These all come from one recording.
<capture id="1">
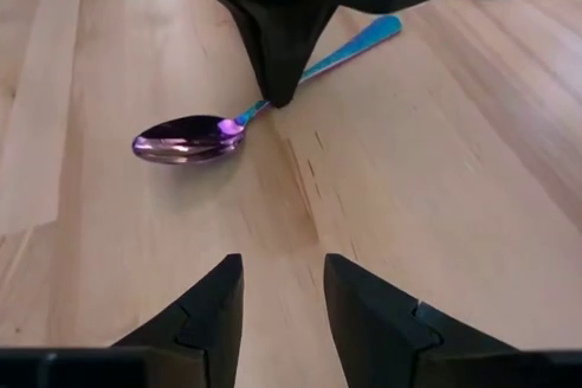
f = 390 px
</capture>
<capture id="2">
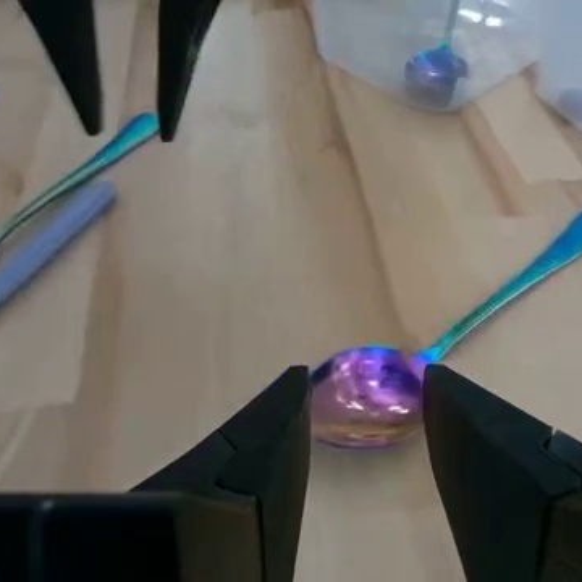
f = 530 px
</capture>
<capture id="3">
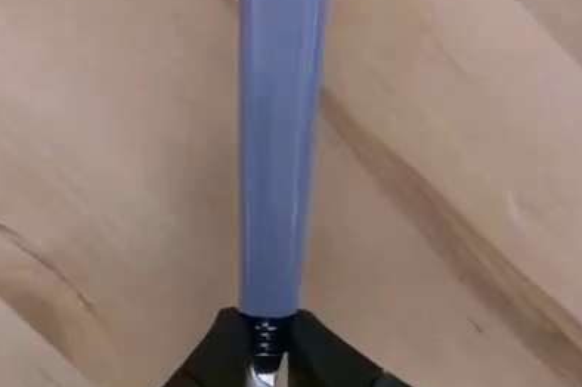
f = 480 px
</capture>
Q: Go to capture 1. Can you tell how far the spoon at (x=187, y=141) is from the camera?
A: 21.6 cm
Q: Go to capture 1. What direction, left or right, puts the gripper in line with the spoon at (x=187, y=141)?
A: left
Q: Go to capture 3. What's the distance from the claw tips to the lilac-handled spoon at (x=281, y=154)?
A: 3.9 cm
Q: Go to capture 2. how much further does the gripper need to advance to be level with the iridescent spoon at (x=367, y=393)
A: 6.6 cm
